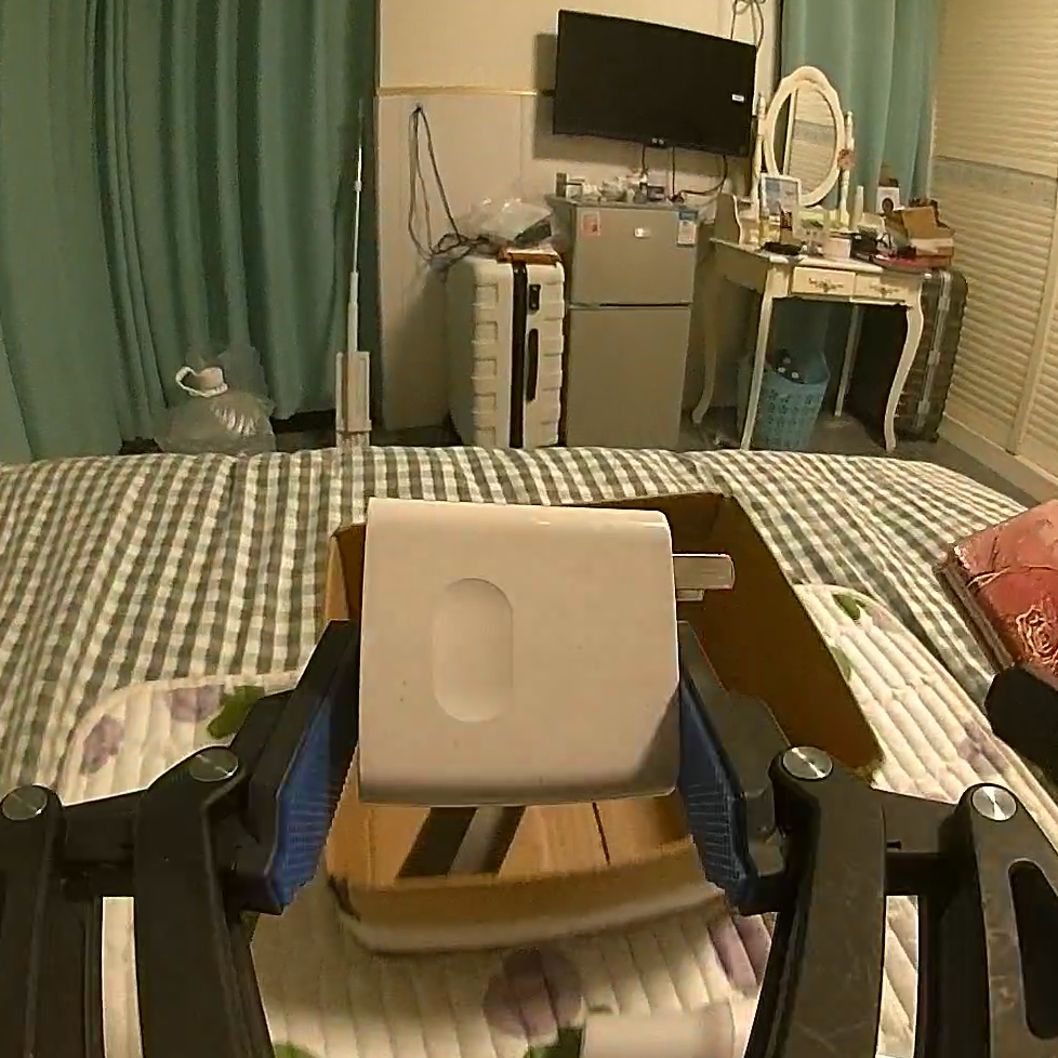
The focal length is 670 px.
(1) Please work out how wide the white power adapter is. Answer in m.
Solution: 0.047
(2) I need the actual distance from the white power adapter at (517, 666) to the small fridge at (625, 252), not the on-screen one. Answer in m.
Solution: 1.896
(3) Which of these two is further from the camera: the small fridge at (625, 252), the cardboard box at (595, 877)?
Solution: small fridge
